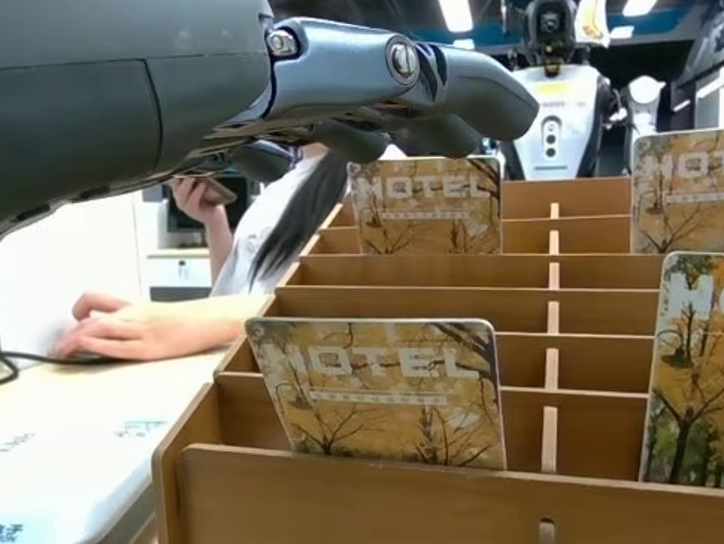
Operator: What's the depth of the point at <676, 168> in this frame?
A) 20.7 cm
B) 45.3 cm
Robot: A
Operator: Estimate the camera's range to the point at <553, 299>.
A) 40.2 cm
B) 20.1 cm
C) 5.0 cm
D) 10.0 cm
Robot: B
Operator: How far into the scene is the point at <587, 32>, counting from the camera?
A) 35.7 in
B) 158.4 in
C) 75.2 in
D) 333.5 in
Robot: C
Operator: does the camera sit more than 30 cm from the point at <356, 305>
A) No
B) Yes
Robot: A
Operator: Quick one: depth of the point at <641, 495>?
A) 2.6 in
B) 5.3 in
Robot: B
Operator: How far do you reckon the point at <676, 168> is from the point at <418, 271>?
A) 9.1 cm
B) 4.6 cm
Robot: A
